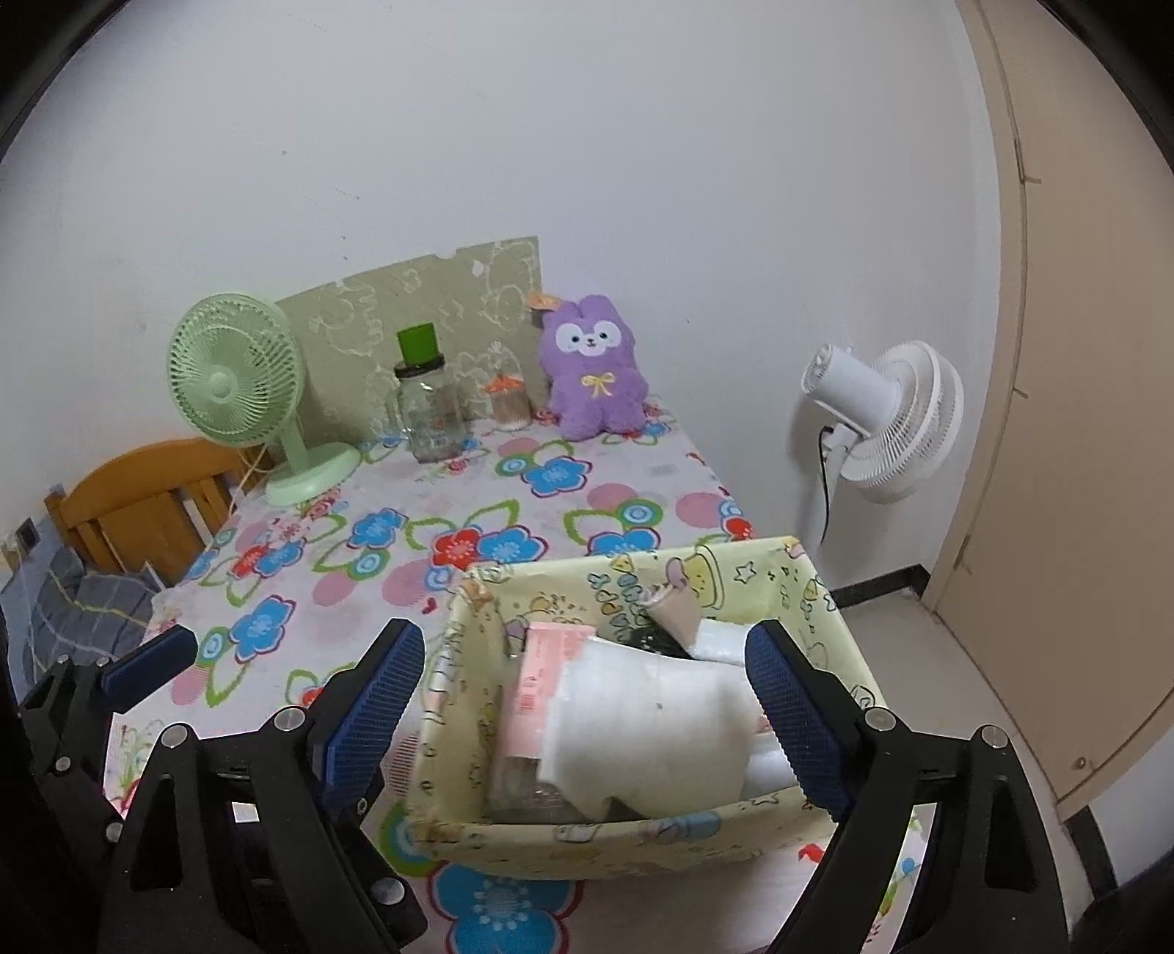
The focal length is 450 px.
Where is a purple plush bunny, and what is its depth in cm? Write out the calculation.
Position in the image: (591, 367)
Opposite edges: (541, 370), (636, 357)
Size in the image = sqrt((636 - 541)^2 + (370 - 357)^2) = 96 px
Actual size ≈ 13.5 cm
Distance = focal length * actual size / size in the image = 450 * 13.5 / 96 = 63.3 cm
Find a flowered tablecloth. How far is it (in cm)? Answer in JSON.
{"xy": [514, 506], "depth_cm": 49.3}
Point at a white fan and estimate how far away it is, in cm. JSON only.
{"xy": [881, 422], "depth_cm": 60.3}
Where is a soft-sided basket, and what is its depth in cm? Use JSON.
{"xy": [624, 845], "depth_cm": 12.1}
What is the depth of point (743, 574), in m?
0.25
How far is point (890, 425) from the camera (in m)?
0.59
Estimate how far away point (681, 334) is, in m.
0.70
